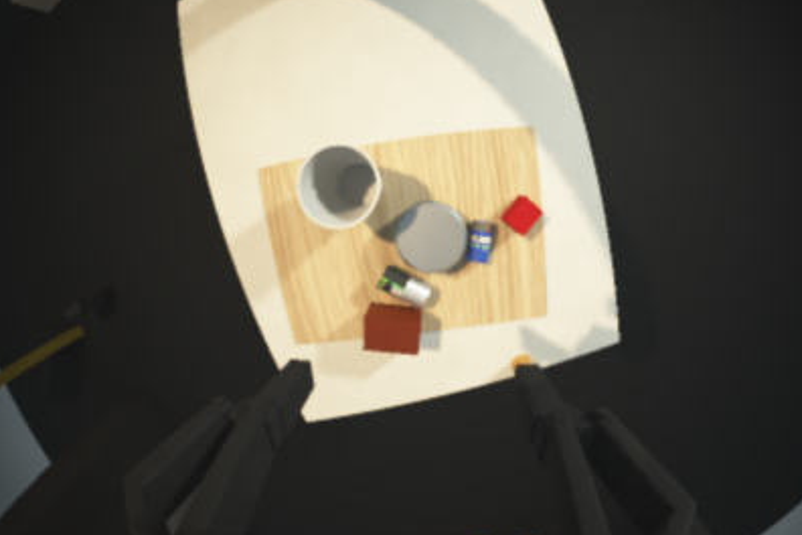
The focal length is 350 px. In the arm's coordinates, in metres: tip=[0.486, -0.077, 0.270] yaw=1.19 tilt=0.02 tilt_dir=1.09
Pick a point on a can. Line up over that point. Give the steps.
Can: pixel (430, 238)
Spot straight below the gripper: (424, 249)
Offset right in the picture ≈ 0.008 m
Offset up in the picture ≈ 0.013 m
Picture right, in the arm's axes = (cos(yaw), sin(yaw)) = (cos(1.19), sin(1.19)) = (0.372, 0.928)
Picture up, in the arm's axes = (-sin(yaw), cos(yaw)) = (-0.928, 0.372)
Move = offset right × picture right + offset up × picture up = 0.008 × (0.372, 0.928) + 0.013 × (-0.928, 0.372) = (-0.009, 0.012) m
Target = tip + move = (0.486, -0.077) + (-0.009, 0.012) = (0.477, -0.065) m
Length of the move = √((-0.009)² + 0.012²) = 0.015 m
Lined up already (within 0.02 m)? 0.015 < 0.02, so yes
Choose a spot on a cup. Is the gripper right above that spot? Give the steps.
Cup: pixel (339, 185)
Spot straight below the gripper: (424, 249)
Offset right in the picture ≈ -0.106 m
Offset up in the picture ≈ 0.076 m
Picture right, in the arm's axes = (cos(yaw), sin(yaw)) = (cos(1.19), sin(1.19)) = (0.372, 0.928)
Picture up, in the arm's axes = (-sin(yaw), cos(yaw)) = (-0.928, 0.372)
Move = offset right × picture right + offset up × picture up = -0.106 × (0.372, 0.928) + 0.076 × (-0.928, 0.372) = (-0.110, -0.070) m
Target = tip + move = (0.486, -0.077) + (-0.110, -0.070) = (0.376, -0.147) m
Length of the move = √((-0.110)² + (-0.070)²) = 0.130 m
Lined up (within 0.02 m)? 0.130 ≥ 0.02, so no
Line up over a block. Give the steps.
Block: pixel (391, 329)
Spot straight below the gripper: (424, 249)
Offset right in the picture ≈ -0.038 m
Offset up in the picture ≈ -0.094 m
Picture right, in the arm's axes = (cos(yaw), sin(yaw)) = (cos(1.19), sin(1.19)) = (0.372, 0.928)
Picture up, in the arm's axes = (-sin(yaw), cos(yaw)) = (-0.928, 0.372)
Move = offset right × picture right + offset up × picture up = -0.038 × (0.372, 0.928) + (-0.094) × (-0.928, 0.372) = (0.073, -0.070) m
Target = tip + move = (0.486, -0.077) + (0.073, -0.070) = (0.559, -0.147) m
Length of the move = √(0.073² + (-0.070)²) = 0.101 m
Lined up already (within 0.02 m)? 0.101 ≥ 0.02, so no
